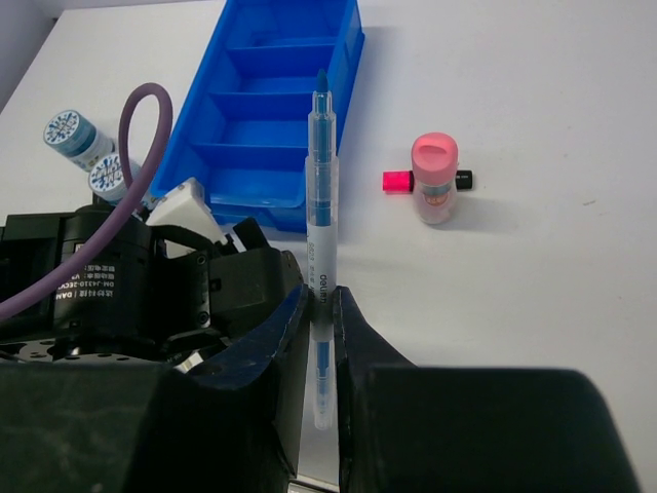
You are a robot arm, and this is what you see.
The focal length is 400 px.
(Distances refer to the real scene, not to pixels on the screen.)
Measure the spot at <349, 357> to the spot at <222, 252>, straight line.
About 20.3 centimetres
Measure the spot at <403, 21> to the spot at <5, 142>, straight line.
About 71.4 centimetres
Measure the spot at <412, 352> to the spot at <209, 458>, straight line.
About 40.1 centimetres
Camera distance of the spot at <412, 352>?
About 41.9 centimetres
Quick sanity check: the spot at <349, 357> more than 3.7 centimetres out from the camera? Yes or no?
Yes
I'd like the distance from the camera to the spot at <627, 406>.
About 36.0 centimetres
